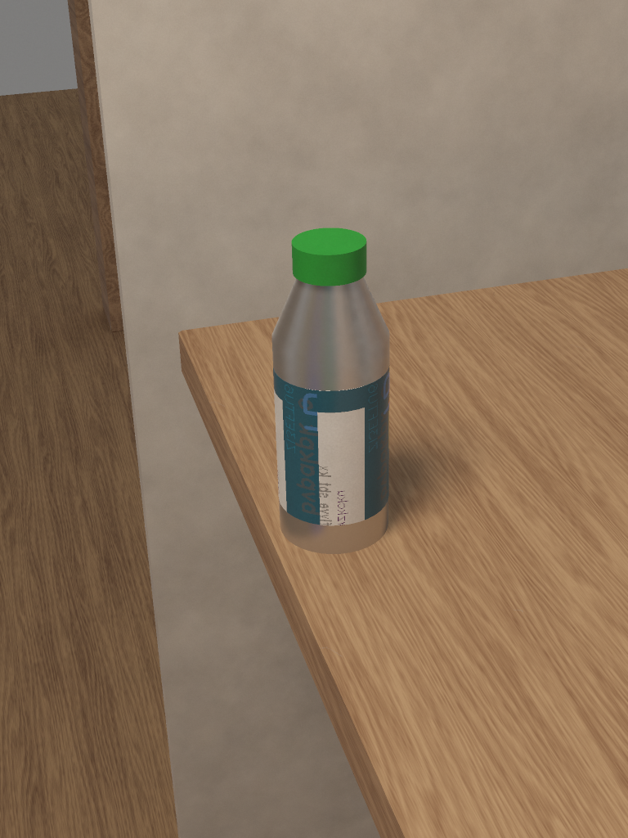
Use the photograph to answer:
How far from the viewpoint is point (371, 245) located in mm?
979

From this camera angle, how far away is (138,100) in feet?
2.872

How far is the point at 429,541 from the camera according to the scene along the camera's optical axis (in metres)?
0.547

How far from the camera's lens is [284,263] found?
38.01 inches

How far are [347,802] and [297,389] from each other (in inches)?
34.05

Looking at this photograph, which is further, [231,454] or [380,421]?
[231,454]

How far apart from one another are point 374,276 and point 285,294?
0.074 m

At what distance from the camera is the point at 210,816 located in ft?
4.015

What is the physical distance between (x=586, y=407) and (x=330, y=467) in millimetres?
190

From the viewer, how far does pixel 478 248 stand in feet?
3.305

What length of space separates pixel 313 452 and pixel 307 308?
6.2cm

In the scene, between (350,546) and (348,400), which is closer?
(348,400)

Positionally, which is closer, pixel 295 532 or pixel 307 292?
pixel 307 292

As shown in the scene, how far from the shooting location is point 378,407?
0.514 meters

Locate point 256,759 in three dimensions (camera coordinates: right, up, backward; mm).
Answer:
(-56, -330, -1205)

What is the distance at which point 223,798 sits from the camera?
3.994ft

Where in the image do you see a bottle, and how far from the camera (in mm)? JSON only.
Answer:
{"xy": [331, 398], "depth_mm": 502}

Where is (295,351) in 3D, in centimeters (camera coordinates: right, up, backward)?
(-0.7, 2.7, -49.8)
